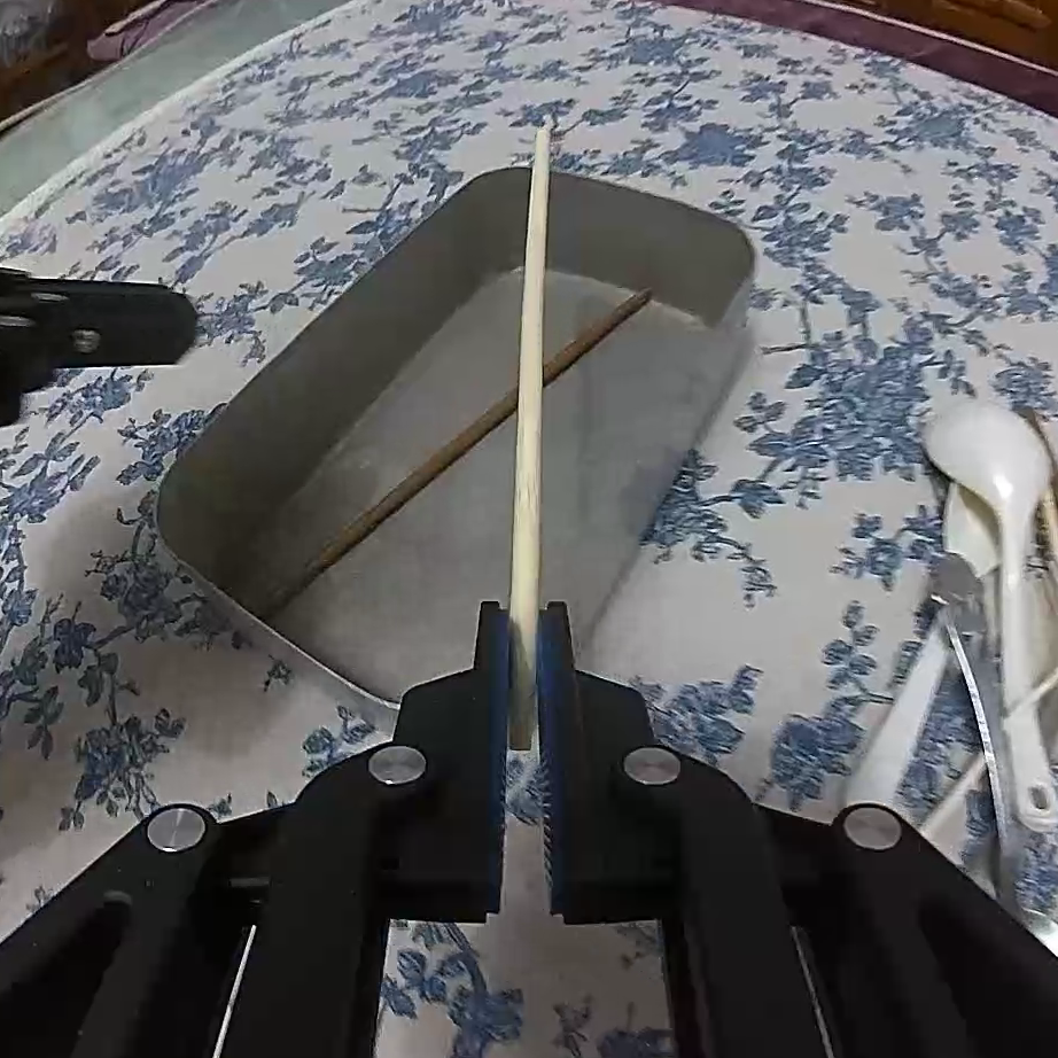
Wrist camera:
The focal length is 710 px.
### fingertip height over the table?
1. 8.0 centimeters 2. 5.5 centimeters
1.

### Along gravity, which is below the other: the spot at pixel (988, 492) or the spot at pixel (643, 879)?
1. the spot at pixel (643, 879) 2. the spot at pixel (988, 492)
2.

